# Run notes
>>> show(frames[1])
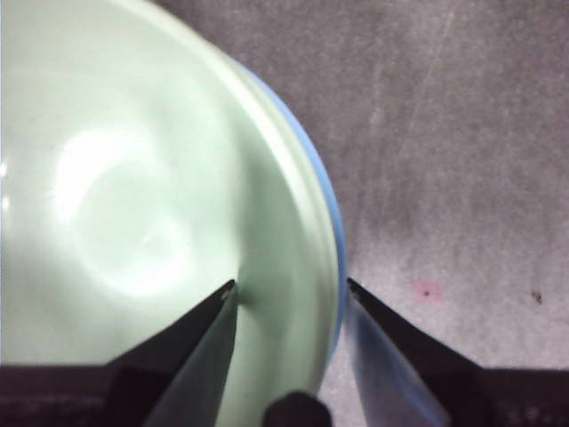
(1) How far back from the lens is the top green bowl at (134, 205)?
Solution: 6.2 inches or so.
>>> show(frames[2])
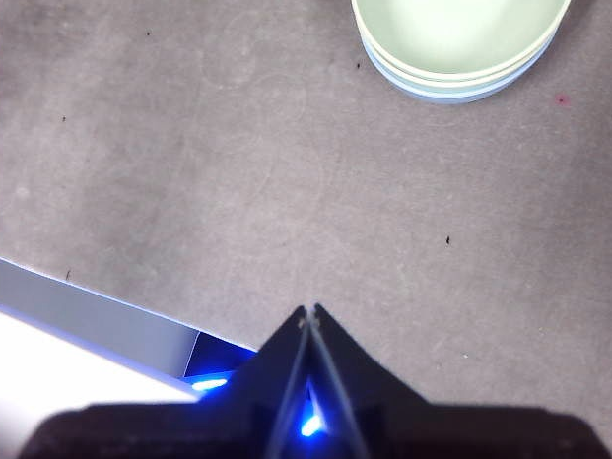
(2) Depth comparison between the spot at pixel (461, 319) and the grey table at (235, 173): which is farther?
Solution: The grey table at (235, 173) is the more distant one.
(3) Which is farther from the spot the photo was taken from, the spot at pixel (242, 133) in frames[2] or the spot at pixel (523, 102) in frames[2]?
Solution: The spot at pixel (242, 133) in frames[2] lies farther out.
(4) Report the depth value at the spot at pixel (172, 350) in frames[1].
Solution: 3.4 inches from the camera.
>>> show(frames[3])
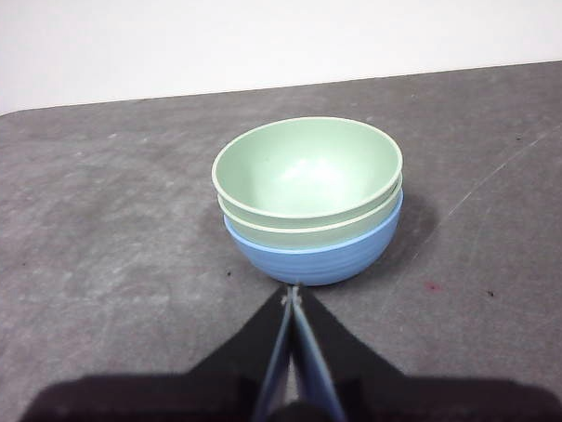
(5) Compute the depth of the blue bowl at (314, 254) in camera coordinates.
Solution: About 10.5 inches from the camera.
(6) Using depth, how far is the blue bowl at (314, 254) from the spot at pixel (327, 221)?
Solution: They're about 1.0 inches apart.
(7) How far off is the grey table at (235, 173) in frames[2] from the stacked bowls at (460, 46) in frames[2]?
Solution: It comes to 8.4 inches.
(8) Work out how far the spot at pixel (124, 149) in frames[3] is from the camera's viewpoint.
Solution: Looks like 25.2 inches.
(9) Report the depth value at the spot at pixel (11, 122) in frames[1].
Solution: Looks like 5.6 inches.
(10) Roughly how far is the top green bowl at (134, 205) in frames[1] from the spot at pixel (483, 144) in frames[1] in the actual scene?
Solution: Approximately 5.2 inches.
